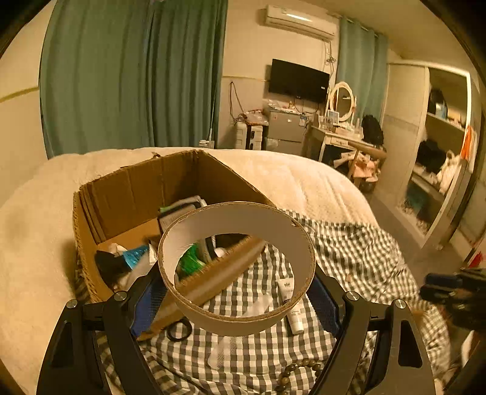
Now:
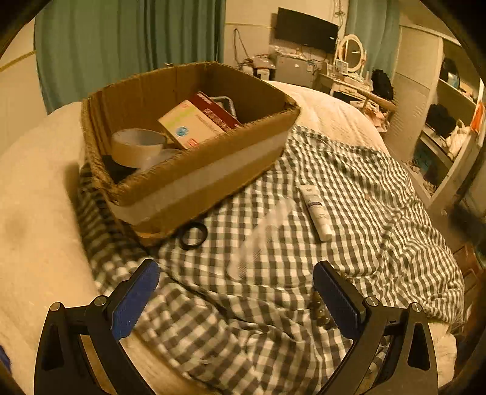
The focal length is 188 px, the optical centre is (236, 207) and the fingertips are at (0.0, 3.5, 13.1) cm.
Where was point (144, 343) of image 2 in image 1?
out of view
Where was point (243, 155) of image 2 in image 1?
[222, 275]
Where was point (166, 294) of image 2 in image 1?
[157, 378]
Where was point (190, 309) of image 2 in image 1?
[177, 390]
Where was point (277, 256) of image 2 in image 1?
[251, 350]
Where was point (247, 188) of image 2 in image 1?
[228, 286]
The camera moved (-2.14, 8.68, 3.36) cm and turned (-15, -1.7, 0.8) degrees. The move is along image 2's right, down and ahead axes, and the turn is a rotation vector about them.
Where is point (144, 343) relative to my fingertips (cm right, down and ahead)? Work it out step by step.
Match in image 1: out of view, so can't triangulate
Depth by eye ≈ 14.2 cm
Right of the camera ≈ -9.8 cm
Down from the camera ≈ 14.4 cm
Offset = (right, down, depth) - fingertips = (-9.8, 14.4, 14.2) - (0.0, 3.5, 13.1) = (-9.8, 10.9, 1.1) cm
Between the fingers? no
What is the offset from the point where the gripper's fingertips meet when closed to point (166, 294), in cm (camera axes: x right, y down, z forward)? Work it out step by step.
Match in image 1: (157, 378)
Lens distortion: too large to triangulate
Depth by eye ≈ 17.8 cm
Right of the camera ≈ -7.6 cm
Down from the camera ≈ 9.5 cm
Offset = (right, down, depth) - fingertips = (-7.6, 9.5, 17.8) - (0.0, 3.5, 13.1) = (-7.6, 6.0, 4.7) cm
Between the fingers? no
